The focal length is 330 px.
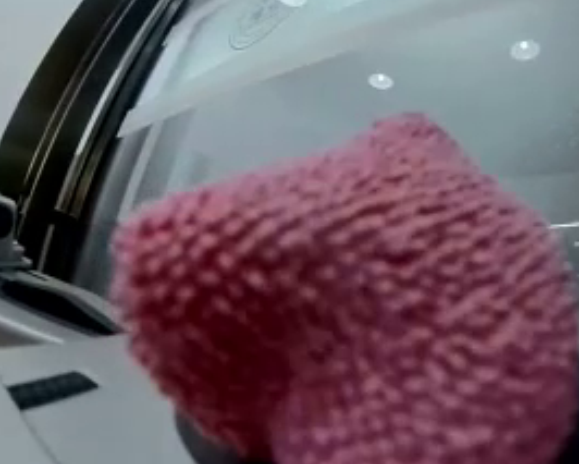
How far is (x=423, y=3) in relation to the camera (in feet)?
0.453

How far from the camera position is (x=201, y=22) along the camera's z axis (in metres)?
0.450

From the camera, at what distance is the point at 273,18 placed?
0.884ft

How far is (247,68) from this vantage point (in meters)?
0.263

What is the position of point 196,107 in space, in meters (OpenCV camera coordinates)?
(-0.098, -0.118, 0.327)

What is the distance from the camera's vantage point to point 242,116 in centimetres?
25.2

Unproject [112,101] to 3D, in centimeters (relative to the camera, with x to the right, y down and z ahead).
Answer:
(-35.1, -22.0, 60.4)

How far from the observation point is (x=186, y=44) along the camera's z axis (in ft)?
1.511

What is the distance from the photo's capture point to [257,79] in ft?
0.795

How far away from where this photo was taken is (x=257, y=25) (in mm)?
291

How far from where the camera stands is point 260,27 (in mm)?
285

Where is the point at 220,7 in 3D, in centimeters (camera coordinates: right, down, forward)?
(-11.9, -30.3, 41.2)
